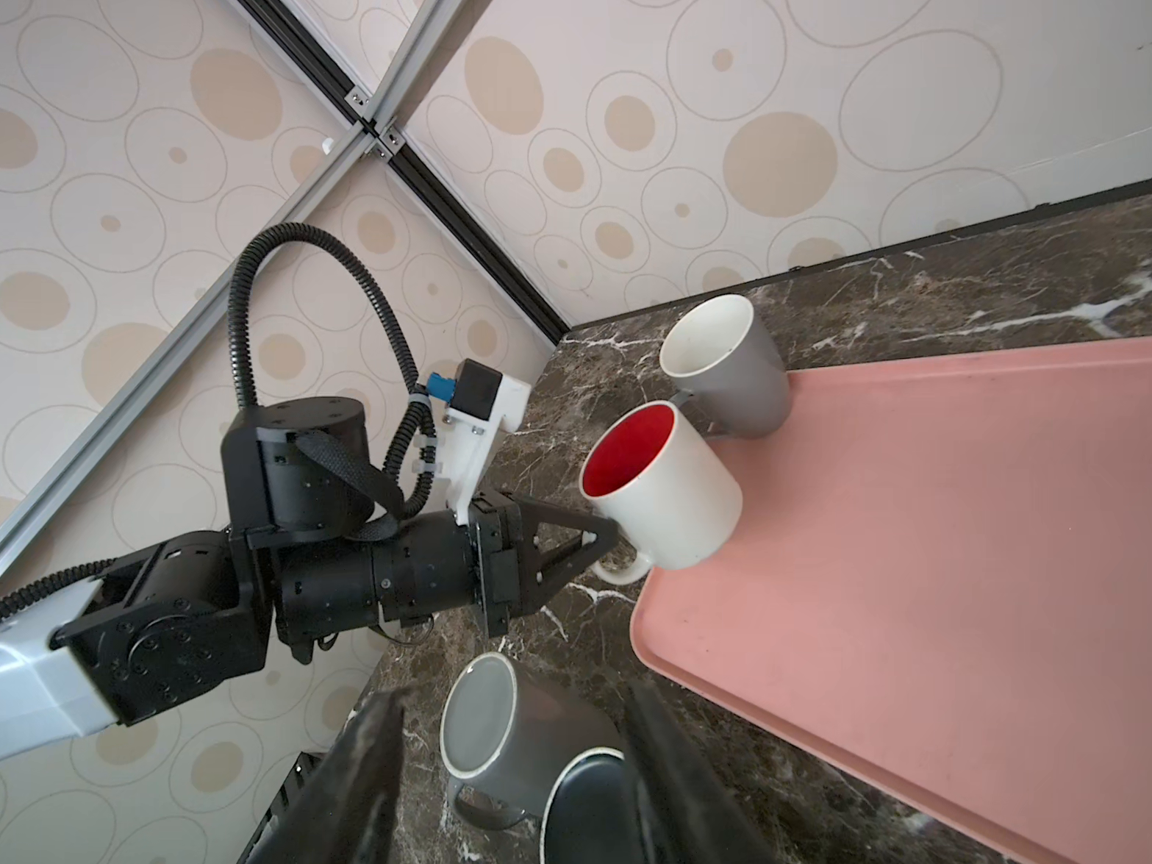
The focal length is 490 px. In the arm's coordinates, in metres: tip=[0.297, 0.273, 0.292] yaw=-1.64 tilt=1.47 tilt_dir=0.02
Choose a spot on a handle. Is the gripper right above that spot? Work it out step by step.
Handle: at (489, 818)
Where the gripper would land: below the picture
Offset right in the picture ≈ -0.272 m
Offset up in the picture ≈ 0.118 m
Picture right, in the arm's axes = (cos(yaw), sin(yaw)) = (cos(-1.64), sin(-1.64)) = (-0.069, -0.998)
Picture up, in the arm's axes = (-sin(yaw), cos(yaw)) = (0.998, -0.069)
Move = offset right × picture right + offset up × picture up = -0.272 × (-0.069, -0.998) + 0.118 × (0.998, -0.069) = (0.137, 0.263) m
New position = tip + move = (0.297, 0.273) + (0.137, 0.263) = (0.434, 0.536) m
Distance to move = √(0.137² + 0.263²) = 0.297 m
Lined up (within 0.02 m)? 0.297 ≥ 0.02, so no
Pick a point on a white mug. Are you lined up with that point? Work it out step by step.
White mug: at (656, 479)
Where the gripper would land: below the picture
Offset right in the picture ≈ 0.000 m
Offset up in the picture ≈ 0.184 m
Picture right, in the arm's axes = (cos(yaw), sin(yaw)) = (cos(-1.64), sin(-1.64)) = (-0.069, -0.998)
Picture up, in the arm's axes = (-sin(yaw), cos(yaw)) = (0.998, -0.069)
Move = offset right × picture right + offset up × picture up = 0.000 × (-0.069, -0.998) + 0.184 × (0.998, -0.069) = (0.184, -0.013) m
New position = tip + move = (0.297, 0.273) + (0.184, -0.013) = (0.481, 0.260) m
Distance to move = √(0.184² + (-0.013)²) = 0.184 m
Lined up (within 0.02 m)? 0.184 ≥ 0.02, so no
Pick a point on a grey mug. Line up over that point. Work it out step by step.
Grey mug: at (734, 365)
Where the gripper would land: below the picture
Offset right in the picture ≈ 0.075 m
Offset up in the picture ≈ 0.285 m
Picture right, in the arm's axes = (cos(yaw), sin(yaw)) = (cos(-1.64), sin(-1.64)) = (-0.069, -0.998)
Picture up, in the arm's axes = (-sin(yaw), cos(yaw)) = (0.998, -0.069)
Move = offset right × picture right + offset up × picture up = 0.075 × (-0.069, -0.998) + 0.285 × (0.998, -0.069) = (0.279, -0.095) m
New position = tip + move = (0.297, 0.273) + (0.279, -0.095) = (0.576, 0.178) m
Distance to move = √(0.279² + (-0.095)²) = 0.295 m
Lined up before the move (within 0.02 m)? 0.295 ≥ 0.02, so no
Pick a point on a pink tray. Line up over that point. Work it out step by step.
Pink tray: at (950, 610)
Where the gripper would land: below the picture
Offset right in the picture ≈ 0.090 m
Offset up in the picture ≈ 0.122 m
Picture right, in the arm's axes = (cos(yaw), sin(yaw)) = (cos(-1.64), sin(-1.64)) = (-0.069, -0.998)
Picture up, in the arm's axes = (-sin(yaw), cos(yaw)) = (0.998, -0.069)
Move = offset right × picture right + offset up × picture up = 0.090 × (-0.069, -0.998) + 0.122 × (0.998, -0.069) = (0.116, -0.098) m
New position = tip + move = (0.297, 0.273) + (0.116, -0.098) = (0.413, 0.175) m
Distance to move = √(0.116² + (-0.098)²) = 0.152 m
Lined up before the move (within 0.02 m)? 0.152 ≥ 0.02, so no
